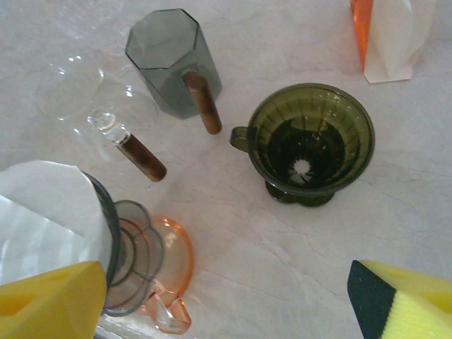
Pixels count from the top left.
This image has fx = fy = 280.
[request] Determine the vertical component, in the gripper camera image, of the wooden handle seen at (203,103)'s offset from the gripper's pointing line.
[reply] Up: 0.9 centimetres
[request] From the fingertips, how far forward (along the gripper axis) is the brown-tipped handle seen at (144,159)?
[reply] Approx. 19.2 centimetres
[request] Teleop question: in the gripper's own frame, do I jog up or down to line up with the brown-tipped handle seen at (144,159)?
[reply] Down
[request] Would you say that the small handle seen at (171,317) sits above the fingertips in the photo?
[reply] No
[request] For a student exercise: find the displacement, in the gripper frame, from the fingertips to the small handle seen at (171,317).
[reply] Left: 4.4 centimetres, down: 13.8 centimetres and forward: 8.3 centimetres
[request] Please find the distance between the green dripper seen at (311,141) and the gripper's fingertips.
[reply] Approx. 22.9 centimetres
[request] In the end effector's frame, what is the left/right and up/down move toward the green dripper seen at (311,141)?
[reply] Right: 9.1 centimetres and down: 2.9 centimetres
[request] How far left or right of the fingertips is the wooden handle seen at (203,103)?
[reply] Left: 2.2 centimetres
